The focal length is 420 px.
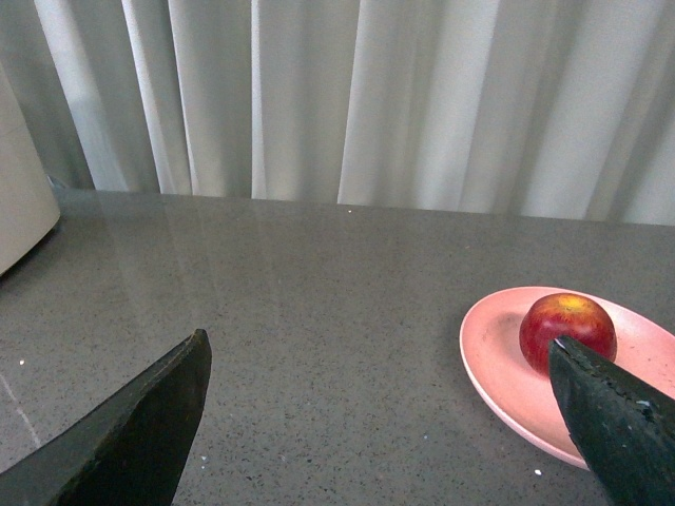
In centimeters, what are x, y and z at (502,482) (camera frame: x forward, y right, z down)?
(31.3, 12.4, 16.7)

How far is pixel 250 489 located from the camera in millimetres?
307

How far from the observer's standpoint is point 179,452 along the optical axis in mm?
86

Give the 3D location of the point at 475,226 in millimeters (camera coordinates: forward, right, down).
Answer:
(686, 225, -54)

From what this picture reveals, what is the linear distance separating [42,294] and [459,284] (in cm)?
52.2

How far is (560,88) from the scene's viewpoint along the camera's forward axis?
24.05 inches

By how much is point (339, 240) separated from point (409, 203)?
18.9 centimetres

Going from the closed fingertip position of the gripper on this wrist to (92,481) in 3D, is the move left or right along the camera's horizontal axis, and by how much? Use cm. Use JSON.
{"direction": "left", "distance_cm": 4.5}

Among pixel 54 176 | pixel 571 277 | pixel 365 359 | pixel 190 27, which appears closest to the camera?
pixel 365 359

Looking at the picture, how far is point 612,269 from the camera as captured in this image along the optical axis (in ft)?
1.86

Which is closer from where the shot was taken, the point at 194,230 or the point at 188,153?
the point at 194,230

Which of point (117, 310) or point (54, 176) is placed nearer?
point (117, 310)

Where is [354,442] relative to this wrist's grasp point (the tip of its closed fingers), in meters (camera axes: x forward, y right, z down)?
(0.239, 0.006, 0.127)

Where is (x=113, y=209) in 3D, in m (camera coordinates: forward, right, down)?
(0.739, -0.395, -0.088)

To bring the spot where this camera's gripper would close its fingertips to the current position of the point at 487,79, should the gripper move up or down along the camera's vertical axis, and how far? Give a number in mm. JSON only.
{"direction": "up", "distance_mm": 276}

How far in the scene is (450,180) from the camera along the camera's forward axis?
69.8 cm

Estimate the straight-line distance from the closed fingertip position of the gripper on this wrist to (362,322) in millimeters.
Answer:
373

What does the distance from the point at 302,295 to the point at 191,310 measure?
13.1cm

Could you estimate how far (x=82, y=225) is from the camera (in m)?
0.68

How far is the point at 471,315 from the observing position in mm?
446

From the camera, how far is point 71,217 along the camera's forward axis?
705 mm

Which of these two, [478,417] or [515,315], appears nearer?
[478,417]

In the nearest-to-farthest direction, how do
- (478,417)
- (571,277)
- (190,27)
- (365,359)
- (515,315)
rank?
(478,417) < (365,359) < (515,315) < (571,277) < (190,27)

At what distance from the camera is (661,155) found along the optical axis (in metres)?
0.65

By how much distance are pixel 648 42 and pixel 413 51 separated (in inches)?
11.96

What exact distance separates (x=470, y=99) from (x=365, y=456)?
50.8cm

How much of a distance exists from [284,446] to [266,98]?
1.660 ft
